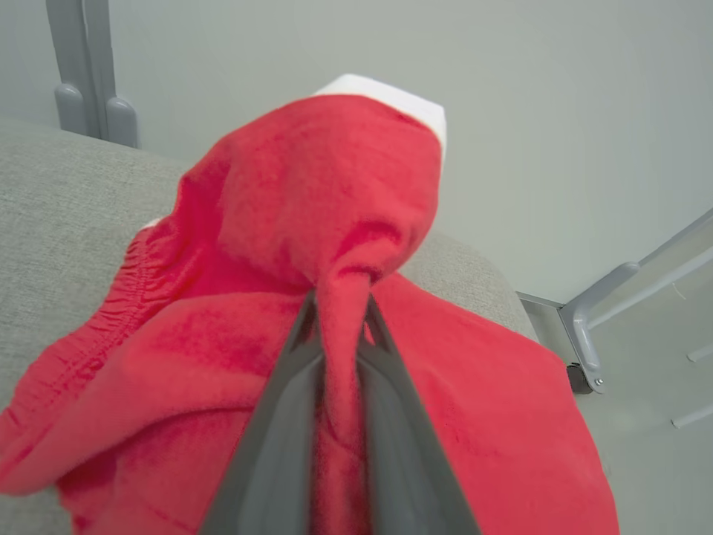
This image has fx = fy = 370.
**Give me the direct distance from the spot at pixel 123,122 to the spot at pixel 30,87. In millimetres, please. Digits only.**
127

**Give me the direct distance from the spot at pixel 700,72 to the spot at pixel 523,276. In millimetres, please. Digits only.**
443

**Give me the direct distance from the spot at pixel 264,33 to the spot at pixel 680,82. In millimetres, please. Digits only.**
560

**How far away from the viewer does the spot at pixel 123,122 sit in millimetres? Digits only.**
511

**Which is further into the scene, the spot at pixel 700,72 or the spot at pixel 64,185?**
spot at pixel 700,72

